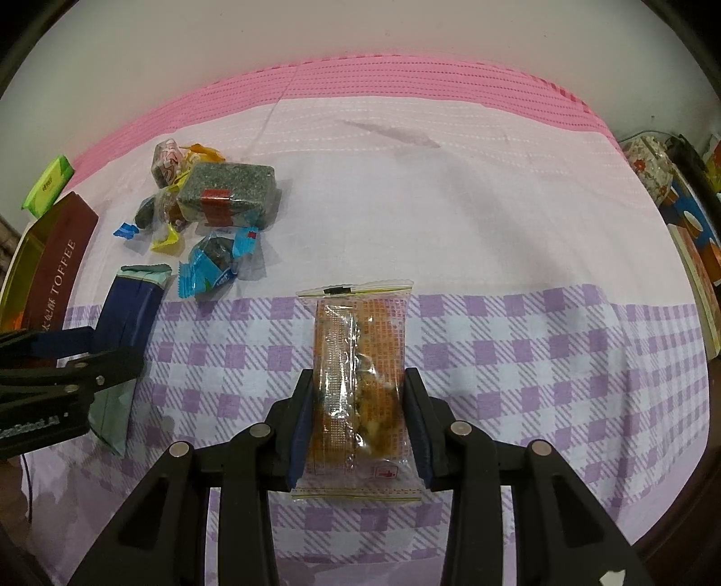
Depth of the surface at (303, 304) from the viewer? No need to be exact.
15 centimeters
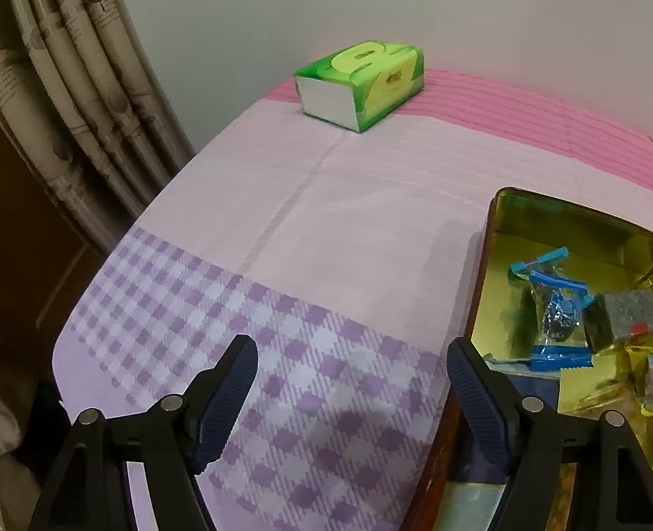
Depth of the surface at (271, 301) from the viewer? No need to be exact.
21 centimeters
